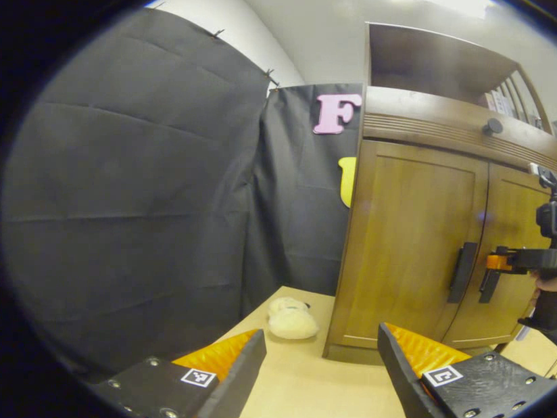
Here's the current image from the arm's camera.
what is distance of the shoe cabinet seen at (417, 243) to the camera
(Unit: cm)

40.9 cm.

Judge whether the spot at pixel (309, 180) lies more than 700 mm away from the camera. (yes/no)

Yes.

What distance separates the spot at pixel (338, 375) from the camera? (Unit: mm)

438 mm.

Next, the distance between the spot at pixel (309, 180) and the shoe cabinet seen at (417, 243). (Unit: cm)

104.7 cm.

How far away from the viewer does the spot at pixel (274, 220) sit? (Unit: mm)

1419 mm.

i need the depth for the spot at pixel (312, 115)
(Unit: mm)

1565 mm.

